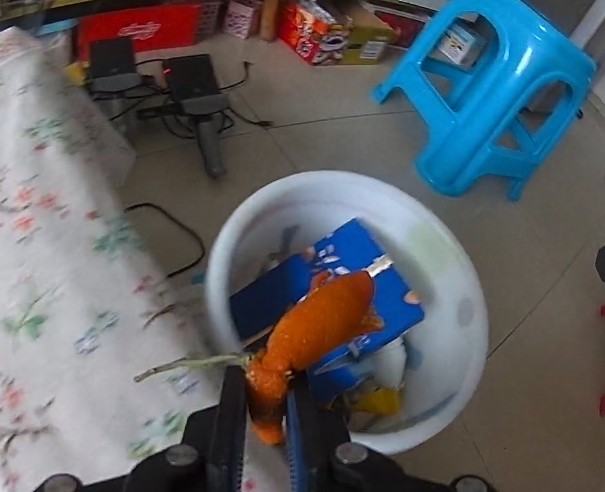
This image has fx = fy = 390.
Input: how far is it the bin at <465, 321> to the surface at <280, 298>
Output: 134 mm
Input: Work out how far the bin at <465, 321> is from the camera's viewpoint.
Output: 261 mm
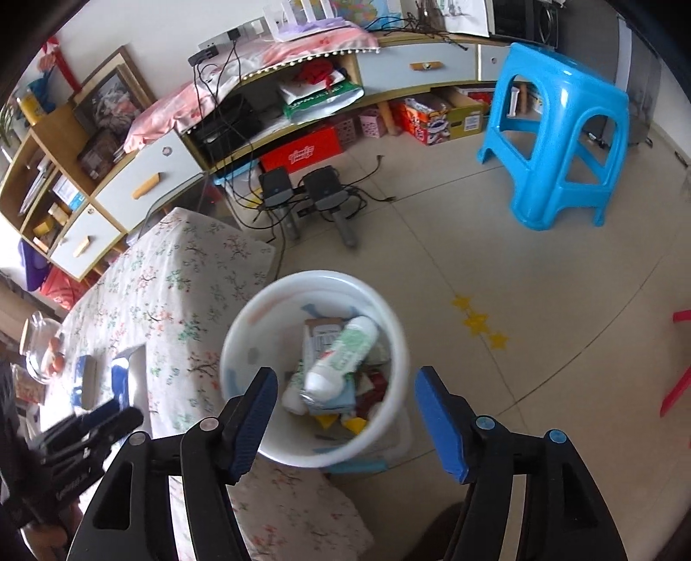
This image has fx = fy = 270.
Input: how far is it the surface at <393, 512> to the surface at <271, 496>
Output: 320 mm
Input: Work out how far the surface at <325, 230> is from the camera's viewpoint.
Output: 715 mm
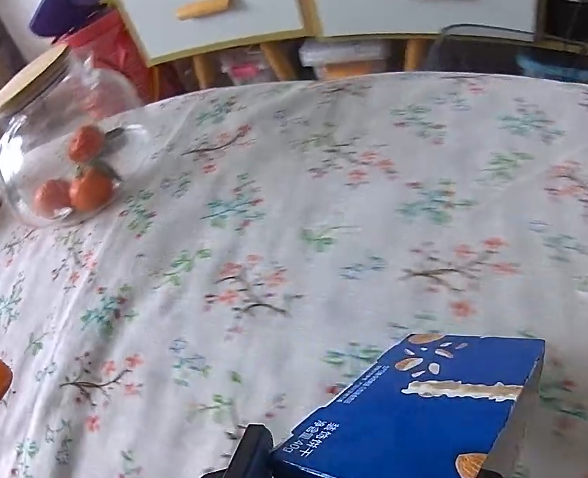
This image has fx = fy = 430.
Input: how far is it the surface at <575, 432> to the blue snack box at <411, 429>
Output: 108 mm
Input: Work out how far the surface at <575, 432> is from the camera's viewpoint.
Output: 146 mm
